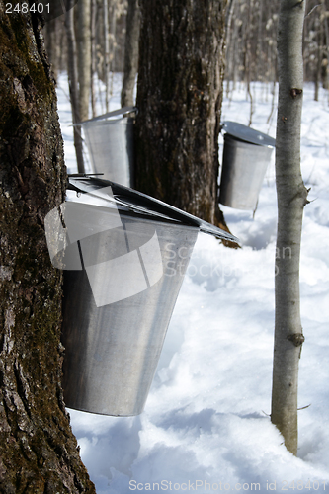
Question: What depth would a depth sensor at the camera report for the bucket lid @ (143, 205)? (Unit: inches) Tell me briefly.
Answer: Roughly 32.7 in from the viewpoint.

Question: Give an estimate of the overall length of the metal sap bucket @ (117, 290). (Unit: inches) Tell me briefly.
Answer: About 12.2 in, I think.

Question: Where along the depth axis is the metal sap bucket @ (117, 290), counting from the camera? (Unit: inches) Tell me briefly.
Answer: 32.9 in from the camera.

